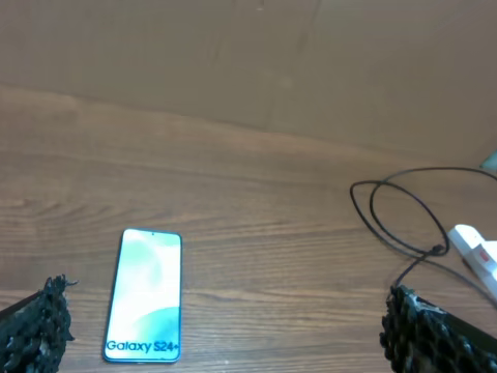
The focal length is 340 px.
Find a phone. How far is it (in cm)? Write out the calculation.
Position in the image: (142, 338)
Edges: (111, 295), (180, 296)
Size in the image = sqrt((180 - 111)^2 + (296 - 295)^2) = 69 px
Actual size: about 7.4 cm
Distance = focal length * actual size / size in the image = 340 * 7.4 / 69 = 36.5 cm
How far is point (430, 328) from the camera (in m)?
0.077
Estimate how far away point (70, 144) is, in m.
0.509
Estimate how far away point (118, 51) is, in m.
0.560
